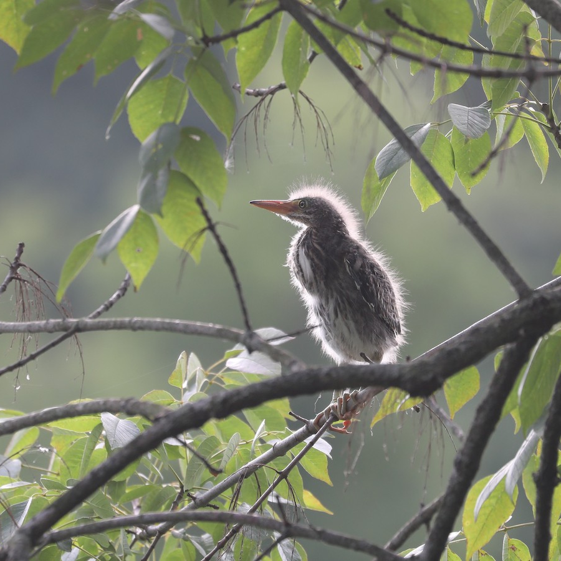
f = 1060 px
| max dimension of the green leaf at (540, 378) | 3.8 inches |
